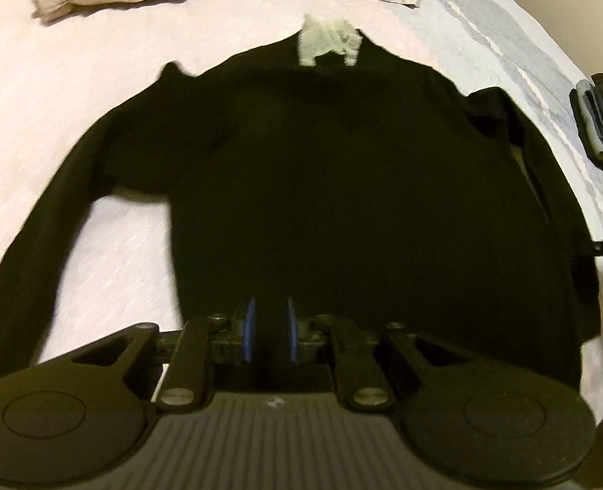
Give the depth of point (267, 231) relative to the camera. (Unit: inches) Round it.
10 inches

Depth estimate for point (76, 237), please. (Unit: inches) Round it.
9 inches

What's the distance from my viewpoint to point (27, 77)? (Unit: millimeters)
279 millimeters

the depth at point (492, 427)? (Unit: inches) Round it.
2 inches

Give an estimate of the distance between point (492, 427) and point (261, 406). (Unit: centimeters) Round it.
5 centimeters

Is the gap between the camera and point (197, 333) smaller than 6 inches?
yes

